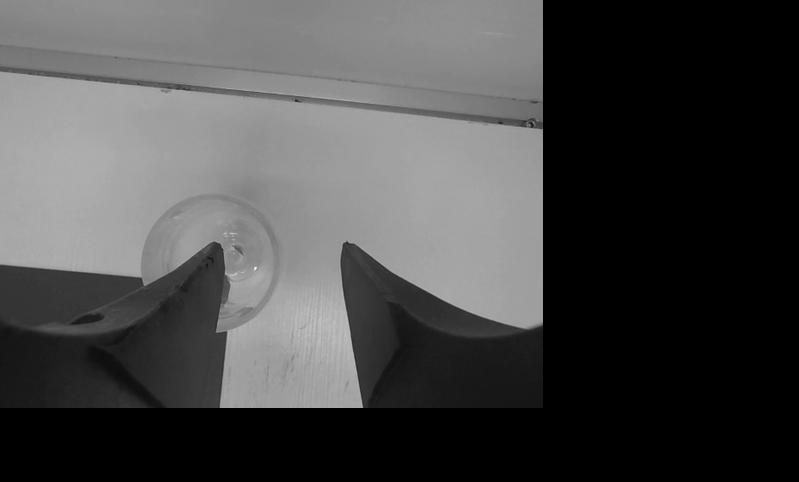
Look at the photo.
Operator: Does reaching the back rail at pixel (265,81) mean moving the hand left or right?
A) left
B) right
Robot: A
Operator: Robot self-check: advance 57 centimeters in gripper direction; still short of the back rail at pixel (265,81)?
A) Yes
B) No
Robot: B
